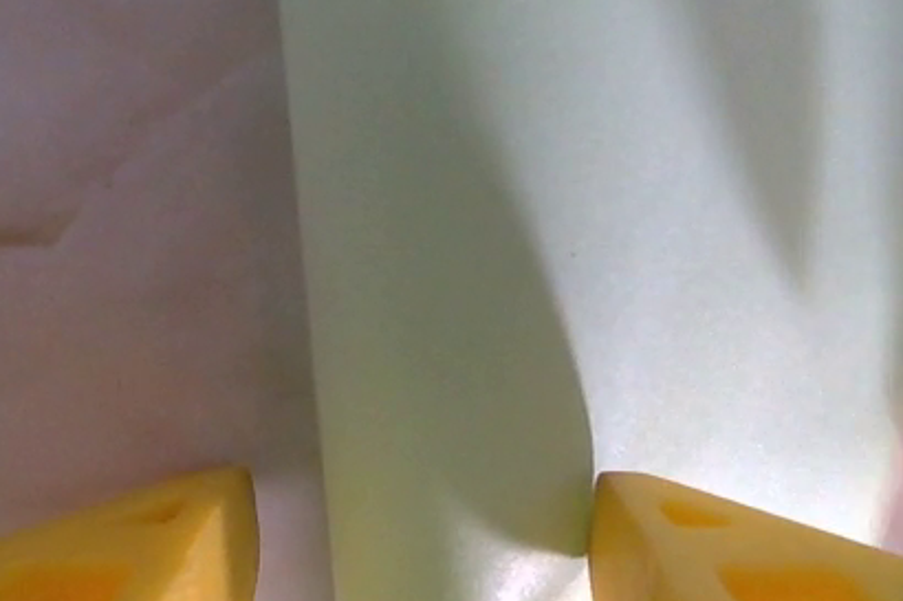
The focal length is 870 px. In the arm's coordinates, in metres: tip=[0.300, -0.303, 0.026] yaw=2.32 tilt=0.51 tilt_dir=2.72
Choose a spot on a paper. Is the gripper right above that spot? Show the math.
Paper: pixel (608, 102)
Spot straight below the gripper: (385, 465)
Error right in the picture ~ 0.029 m
Error up in the picture ~ 0.041 m
Picture right, in the arm's axes = (cos(yaw), sin(yaw)) = (cos(2.32), sin(2.32)) = (-0.681, 0.732)
Picture up, in the arm's axes = (-sin(yaw), cos(yaw)) = (-0.732, -0.681)
Move = error right * picture right + error up * picture up = 0.029 * (-0.681, 0.732) + 0.041 * (-0.732, -0.681) = (-0.050, -0.007) m
Goal = tip + move = (0.300, -0.303) + (-0.050, -0.007) = (0.250, -0.310) m
Length of the move = sqrt((-0.050)**2 + (-0.007)**2) = 0.050 m
Lined up (within 0.02 m)? 0.050 >= 0.02, so no
